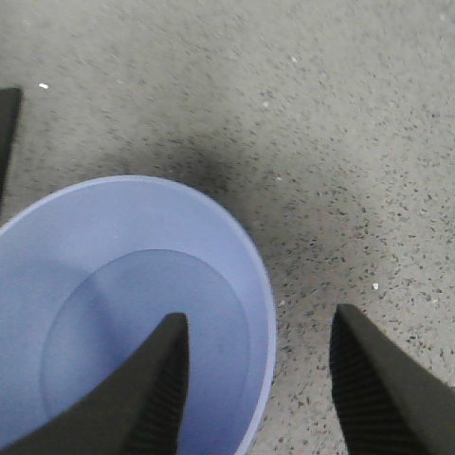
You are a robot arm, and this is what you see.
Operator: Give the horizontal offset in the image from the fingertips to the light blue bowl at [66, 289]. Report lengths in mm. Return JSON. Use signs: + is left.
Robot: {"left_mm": 106}
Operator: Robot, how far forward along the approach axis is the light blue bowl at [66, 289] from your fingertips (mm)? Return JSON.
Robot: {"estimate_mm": 131}
